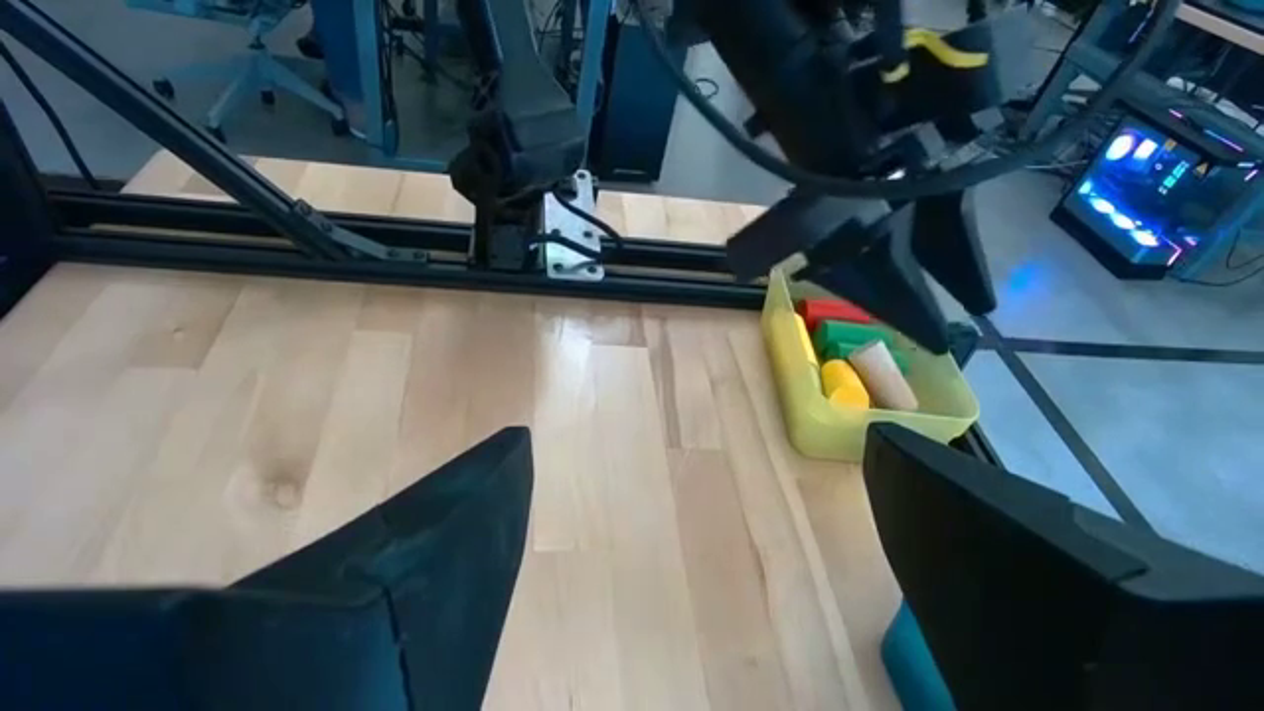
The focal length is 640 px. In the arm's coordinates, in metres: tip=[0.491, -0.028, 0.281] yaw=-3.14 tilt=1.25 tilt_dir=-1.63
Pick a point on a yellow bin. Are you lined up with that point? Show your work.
Yellow bin: at (869, 386)
Spot straight below the gripper: below the image
Offset right in the image ≈ 0.222 m
Offset up in the image ≈ 0.307 m
Image right, in the arm's axes = (cos(yaw), sin(yaw)) = (cos(-3.14), sin(-3.14)) = (-1.000, -0.002)
Image up, in the arm's axes = (-sin(yaw), cos(yaw)) = (0.002, -1.000)
Move = offset right × image right + offset up × image up = 0.222 × (-1.000, -0.002) + 0.307 × (0.002, -1.000) = (-0.221, -0.307) m
Target = tip + move = (0.491, -0.028) + (-0.221, -0.307) = (0.270, -0.335) m
Distance to move = √((-0.221)² + (-0.307)²) = 0.378 m
Lined up (within 0.02 m)? 0.378 ≥ 0.02, so no
